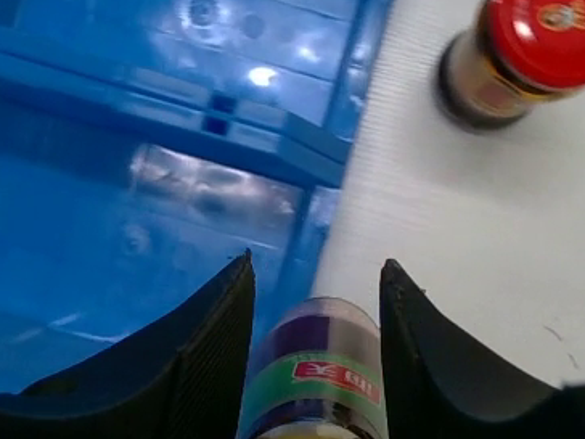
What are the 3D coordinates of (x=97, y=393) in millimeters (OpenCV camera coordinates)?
(-23, 20, 76)

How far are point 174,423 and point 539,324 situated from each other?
0.368m

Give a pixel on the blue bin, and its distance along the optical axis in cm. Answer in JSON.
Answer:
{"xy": [372, 2], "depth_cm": 35.0}

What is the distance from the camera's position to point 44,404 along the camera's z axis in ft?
0.231

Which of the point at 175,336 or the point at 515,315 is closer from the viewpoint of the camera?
the point at 175,336

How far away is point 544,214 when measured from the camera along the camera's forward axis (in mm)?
401

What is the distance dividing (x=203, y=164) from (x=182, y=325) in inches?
12.02

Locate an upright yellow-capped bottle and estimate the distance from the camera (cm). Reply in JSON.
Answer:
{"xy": [310, 380], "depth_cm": 12.3}

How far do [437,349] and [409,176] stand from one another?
321mm

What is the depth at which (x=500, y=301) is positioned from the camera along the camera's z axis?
1.315 ft

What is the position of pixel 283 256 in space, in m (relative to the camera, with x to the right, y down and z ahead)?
(-0.005, 0.023, 0.401)

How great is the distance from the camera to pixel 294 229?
1.309 feet

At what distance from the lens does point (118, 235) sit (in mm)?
404

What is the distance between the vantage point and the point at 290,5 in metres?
0.405

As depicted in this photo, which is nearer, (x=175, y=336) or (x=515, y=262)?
(x=175, y=336)

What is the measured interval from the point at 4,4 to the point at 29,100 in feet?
0.238

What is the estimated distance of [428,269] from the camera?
1.319ft

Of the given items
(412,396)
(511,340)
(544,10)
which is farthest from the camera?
(511,340)

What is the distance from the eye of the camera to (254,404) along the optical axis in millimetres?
123
